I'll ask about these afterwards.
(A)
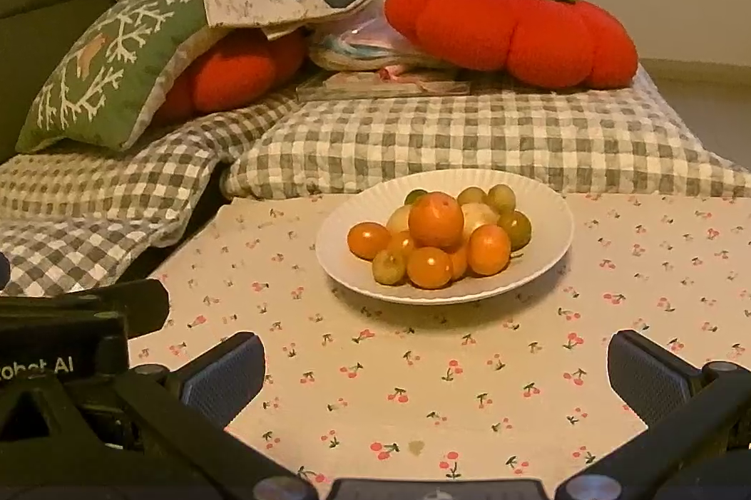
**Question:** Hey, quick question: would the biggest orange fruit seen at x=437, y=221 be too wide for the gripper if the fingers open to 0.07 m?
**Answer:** no

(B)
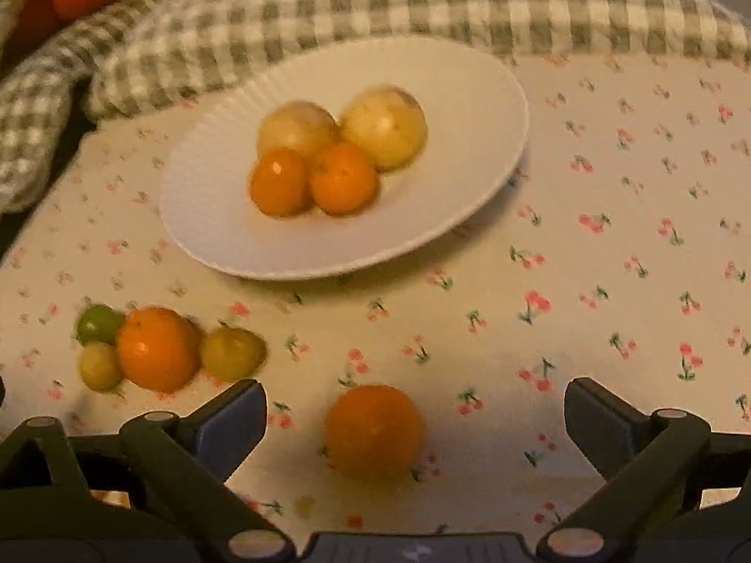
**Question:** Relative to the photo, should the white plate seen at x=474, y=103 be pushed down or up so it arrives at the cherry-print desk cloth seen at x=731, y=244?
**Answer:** down

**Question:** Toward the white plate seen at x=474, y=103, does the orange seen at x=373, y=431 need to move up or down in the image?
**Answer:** up

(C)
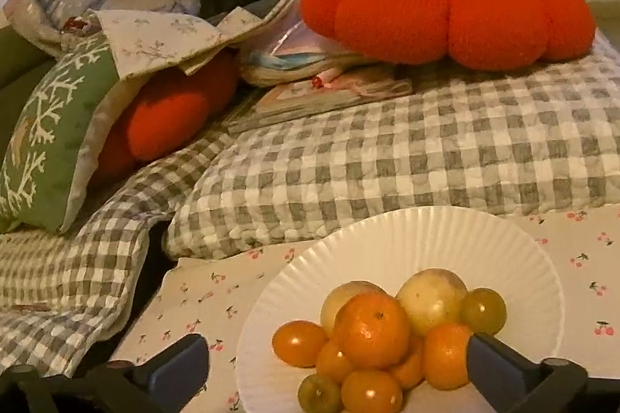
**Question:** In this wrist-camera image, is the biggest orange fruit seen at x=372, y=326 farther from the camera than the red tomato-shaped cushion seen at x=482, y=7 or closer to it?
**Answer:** closer

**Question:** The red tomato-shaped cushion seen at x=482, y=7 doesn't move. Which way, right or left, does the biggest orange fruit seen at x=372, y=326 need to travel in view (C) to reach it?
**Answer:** right

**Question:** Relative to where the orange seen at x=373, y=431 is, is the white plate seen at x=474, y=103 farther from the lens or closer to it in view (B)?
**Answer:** farther

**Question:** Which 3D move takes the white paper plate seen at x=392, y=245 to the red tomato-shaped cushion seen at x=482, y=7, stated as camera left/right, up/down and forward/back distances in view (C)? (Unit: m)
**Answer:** right by 0.103; up by 0.236; forward by 0.047

